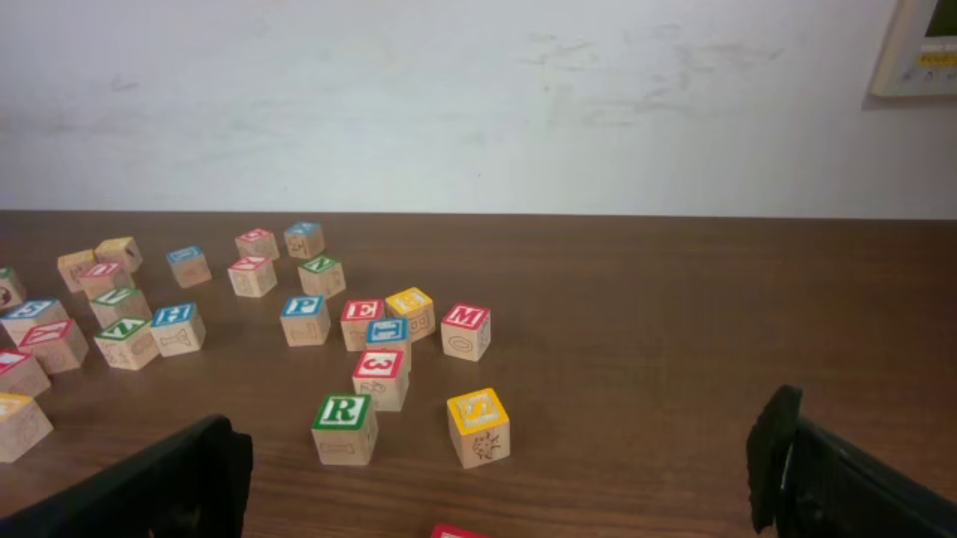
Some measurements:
**Is it accurate to tell a viewer of this photo that the red-lettered block at pixel (54, 341) sits on the right side of the yellow block at pixel (476, 410)?
[a] yes
[b] no**
[b] no

**Exchanging the red-lettered block at pixel (54, 341) with the yellow block at pixel (476, 410), does the red-lettered block at pixel (54, 341) travel toward the image's left or right side?
[a] left
[b] right**
[b] right

